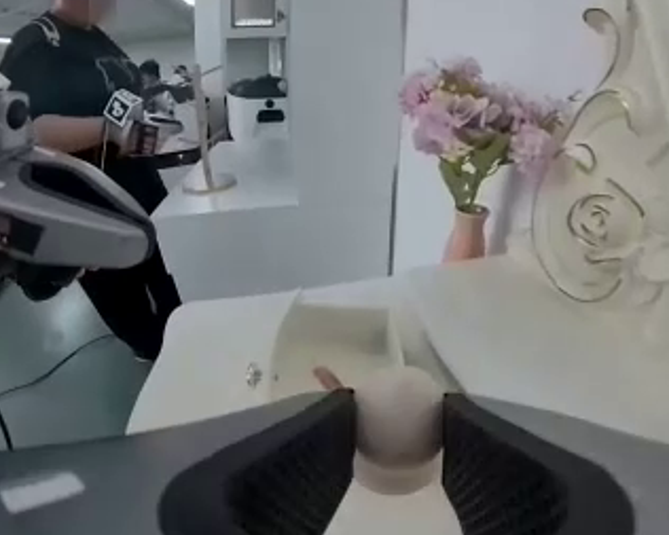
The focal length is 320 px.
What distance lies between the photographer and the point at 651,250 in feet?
0.509

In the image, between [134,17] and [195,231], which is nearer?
[195,231]

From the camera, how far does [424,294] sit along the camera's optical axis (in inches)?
11.53

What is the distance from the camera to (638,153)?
0.151 m

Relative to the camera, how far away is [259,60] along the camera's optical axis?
210.9 centimetres

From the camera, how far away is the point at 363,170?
0.749 metres

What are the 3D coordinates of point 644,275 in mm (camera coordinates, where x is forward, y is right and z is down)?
(163, 215, 10)

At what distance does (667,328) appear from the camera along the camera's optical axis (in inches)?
5.86

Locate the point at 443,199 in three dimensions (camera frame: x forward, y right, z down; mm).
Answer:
(516, 183, -115)

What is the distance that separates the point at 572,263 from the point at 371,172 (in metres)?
0.588

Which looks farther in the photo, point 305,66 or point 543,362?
point 305,66

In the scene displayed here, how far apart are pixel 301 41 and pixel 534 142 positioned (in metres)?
0.567

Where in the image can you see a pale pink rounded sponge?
(401, 440)

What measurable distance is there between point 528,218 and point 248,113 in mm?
1866

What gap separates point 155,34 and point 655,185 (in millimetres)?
5307

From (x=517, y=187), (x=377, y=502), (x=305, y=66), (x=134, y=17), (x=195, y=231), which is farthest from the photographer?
(x=134, y=17)

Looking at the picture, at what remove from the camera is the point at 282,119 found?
6.030 ft

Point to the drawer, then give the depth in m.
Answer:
(320, 330), 0.339 m

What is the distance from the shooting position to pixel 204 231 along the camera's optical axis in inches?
30.79
